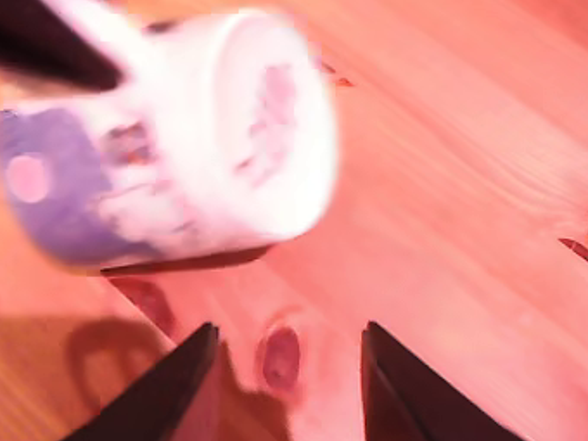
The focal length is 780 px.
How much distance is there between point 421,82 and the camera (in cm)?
35.8

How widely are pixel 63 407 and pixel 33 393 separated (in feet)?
0.04

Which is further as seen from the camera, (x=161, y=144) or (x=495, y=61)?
(x=495, y=61)

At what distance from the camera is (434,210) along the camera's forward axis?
13.10 inches

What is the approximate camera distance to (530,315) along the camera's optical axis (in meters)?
0.32

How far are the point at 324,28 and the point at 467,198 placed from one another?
0.10 meters

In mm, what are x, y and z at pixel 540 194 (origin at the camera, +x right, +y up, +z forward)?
(106, 11, 341)

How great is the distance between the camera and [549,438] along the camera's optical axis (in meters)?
0.30

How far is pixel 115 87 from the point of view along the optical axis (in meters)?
0.21

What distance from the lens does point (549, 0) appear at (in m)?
0.39

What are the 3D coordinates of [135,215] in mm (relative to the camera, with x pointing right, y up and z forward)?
(-43, 1, 215)

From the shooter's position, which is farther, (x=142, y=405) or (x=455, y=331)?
(x=455, y=331)

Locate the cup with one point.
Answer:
(170, 161)

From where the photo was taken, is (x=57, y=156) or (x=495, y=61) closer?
(x=57, y=156)

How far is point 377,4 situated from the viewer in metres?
0.37

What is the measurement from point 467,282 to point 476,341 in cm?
2.4

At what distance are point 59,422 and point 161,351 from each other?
43 mm

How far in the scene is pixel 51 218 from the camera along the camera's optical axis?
22.7 centimetres
